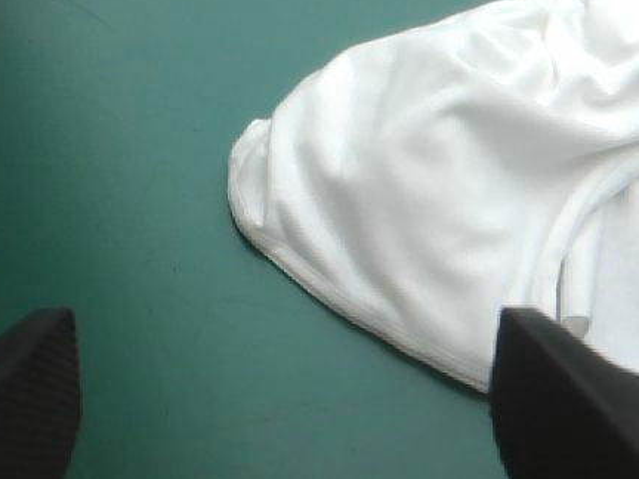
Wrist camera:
| camera depth of the point at (65, 260) | 29.2 cm |
| farther from lens, the point at (160, 460) or the point at (124, 87) | the point at (124, 87) |
| distance between the point at (574, 198) and the point at (298, 85) | 13.2 cm |
| measured depth of the point at (98, 99) | 33.1 cm |
| lens-to-point at (298, 85) distance | 34.1 cm |
| camera-to-point at (519, 8) distance | 33.0 cm |
